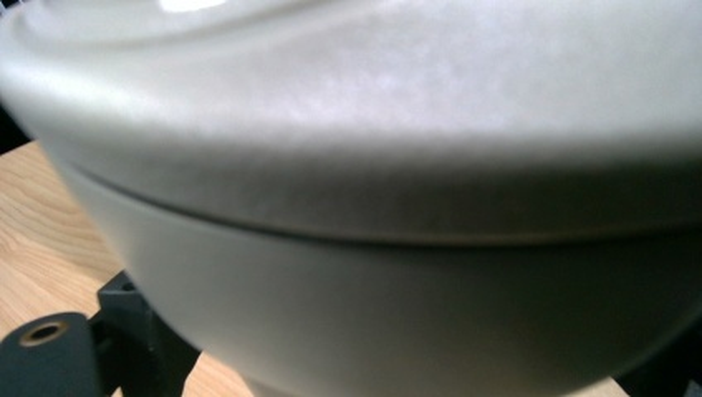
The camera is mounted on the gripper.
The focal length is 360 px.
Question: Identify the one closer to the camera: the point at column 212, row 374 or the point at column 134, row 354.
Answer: point at column 134, row 354

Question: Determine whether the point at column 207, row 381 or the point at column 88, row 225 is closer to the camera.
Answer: point at column 207, row 381

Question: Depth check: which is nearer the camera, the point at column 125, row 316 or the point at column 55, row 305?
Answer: point at column 125, row 316

